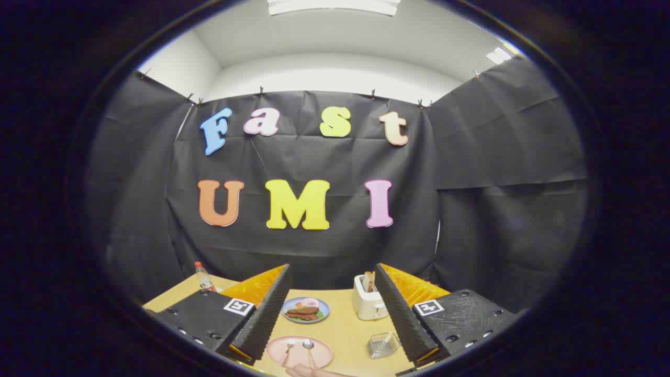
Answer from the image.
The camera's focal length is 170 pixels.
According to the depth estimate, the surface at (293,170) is 33.6 inches from the camera.
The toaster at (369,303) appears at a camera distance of 17.5 inches.
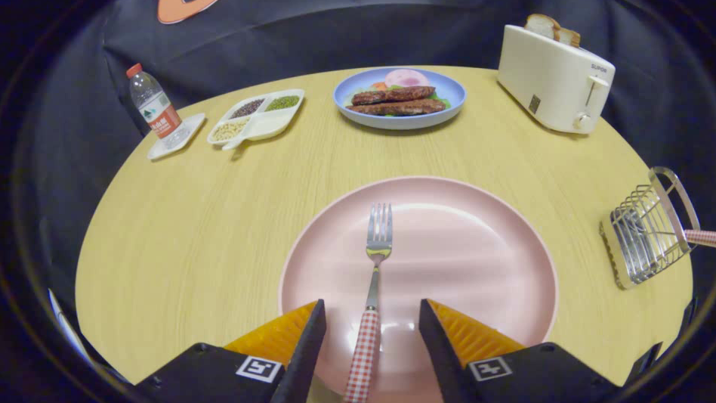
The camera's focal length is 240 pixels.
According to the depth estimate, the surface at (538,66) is 9.1 inches from the camera.
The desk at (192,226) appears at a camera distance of 9.6 inches.
